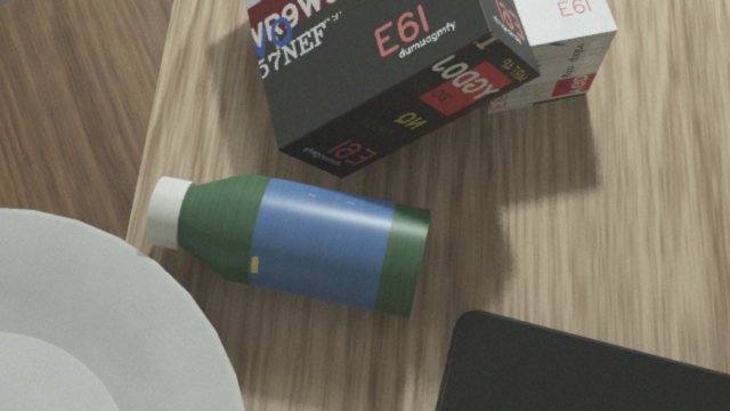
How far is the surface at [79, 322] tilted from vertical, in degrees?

71

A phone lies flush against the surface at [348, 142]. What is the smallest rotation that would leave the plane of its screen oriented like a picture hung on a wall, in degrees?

0

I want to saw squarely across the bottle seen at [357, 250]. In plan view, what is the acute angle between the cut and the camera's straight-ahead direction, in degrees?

12

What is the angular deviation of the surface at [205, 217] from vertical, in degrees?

60

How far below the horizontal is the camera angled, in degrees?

66

